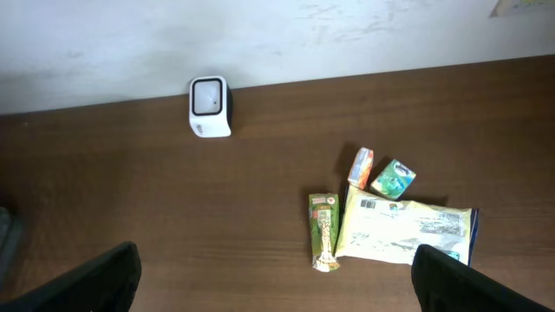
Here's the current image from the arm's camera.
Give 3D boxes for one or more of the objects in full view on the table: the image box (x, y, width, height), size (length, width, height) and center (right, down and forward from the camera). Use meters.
1. white square device: [189, 76, 43, 62]; [0.116, 0.098, 0.087]; [-0.150, -0.111, 0.669] m

